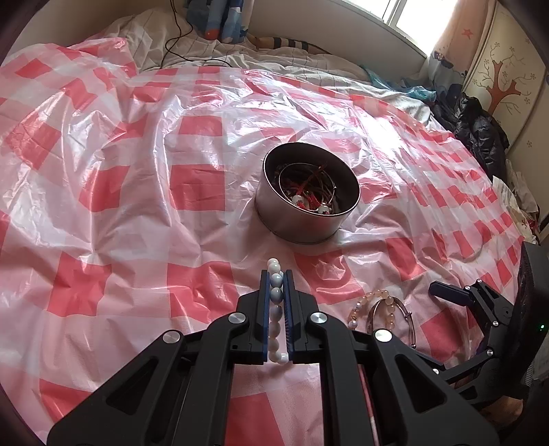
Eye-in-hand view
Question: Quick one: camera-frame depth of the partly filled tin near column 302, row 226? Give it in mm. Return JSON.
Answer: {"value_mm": 182}

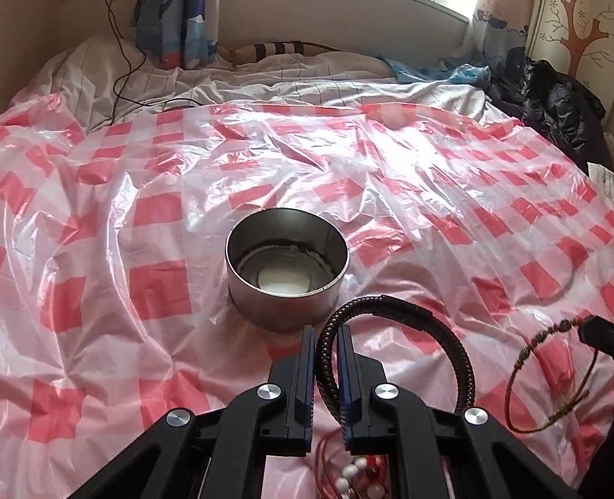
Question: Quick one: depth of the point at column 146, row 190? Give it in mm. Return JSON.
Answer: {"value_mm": 317}

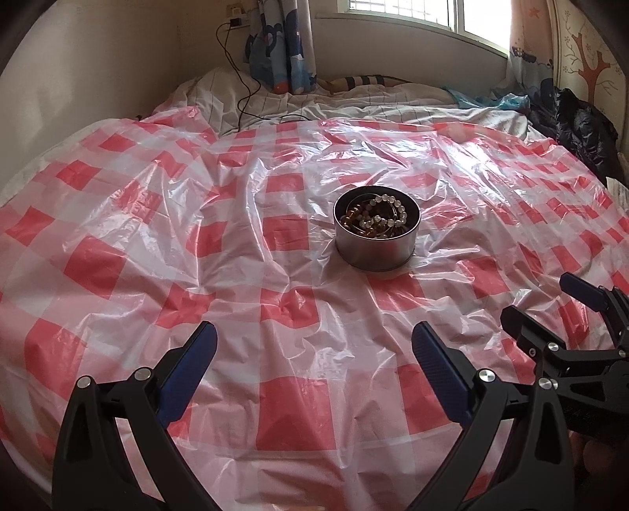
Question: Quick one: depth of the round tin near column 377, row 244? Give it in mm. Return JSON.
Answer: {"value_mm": 231}

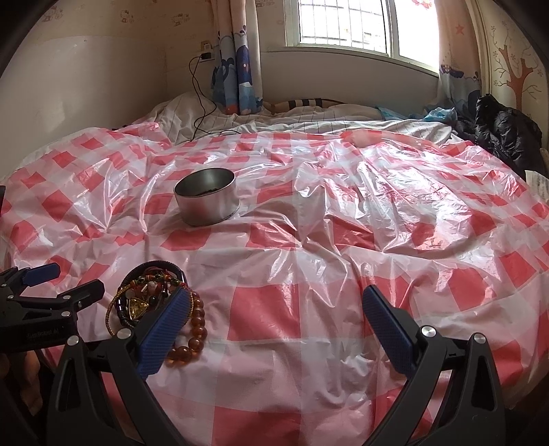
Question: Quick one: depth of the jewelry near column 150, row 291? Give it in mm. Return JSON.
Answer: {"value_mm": 157}

